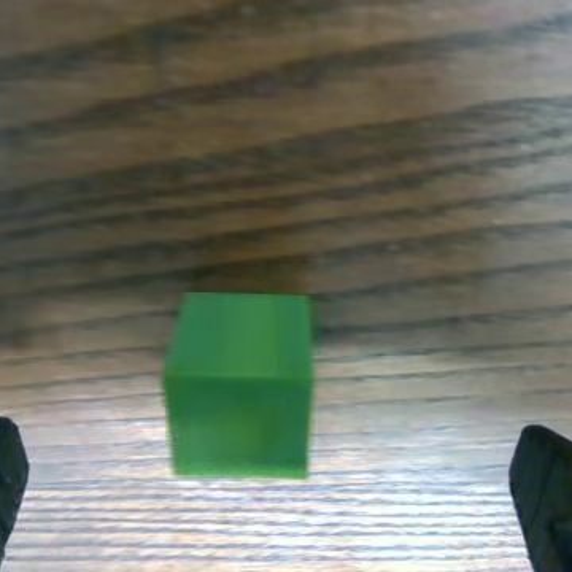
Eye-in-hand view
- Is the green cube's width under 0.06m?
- Yes.
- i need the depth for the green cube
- Around 0.088m.
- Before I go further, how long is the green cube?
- Around 0.036m.
